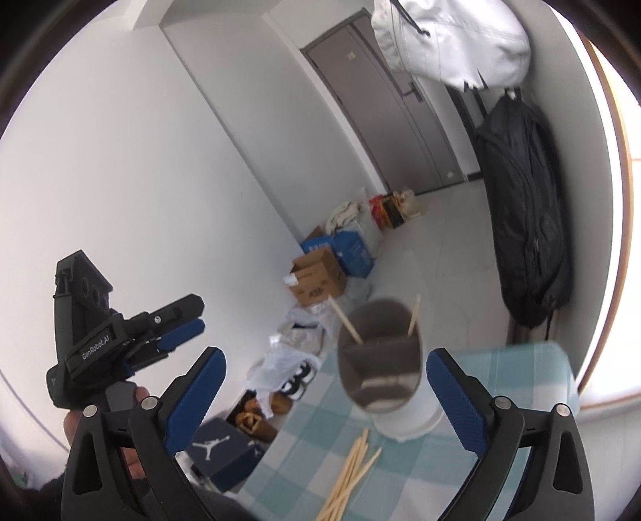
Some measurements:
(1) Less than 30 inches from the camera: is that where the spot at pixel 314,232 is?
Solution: no
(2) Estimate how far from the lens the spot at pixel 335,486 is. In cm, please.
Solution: approximately 25.5 centimeters
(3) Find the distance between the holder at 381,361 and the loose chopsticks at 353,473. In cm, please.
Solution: approximately 17.5 centimeters
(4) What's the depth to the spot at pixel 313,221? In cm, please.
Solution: approximately 165.4 centimeters
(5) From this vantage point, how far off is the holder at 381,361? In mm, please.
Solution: approximately 285 millimeters
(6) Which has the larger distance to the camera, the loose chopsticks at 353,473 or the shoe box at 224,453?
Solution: the shoe box
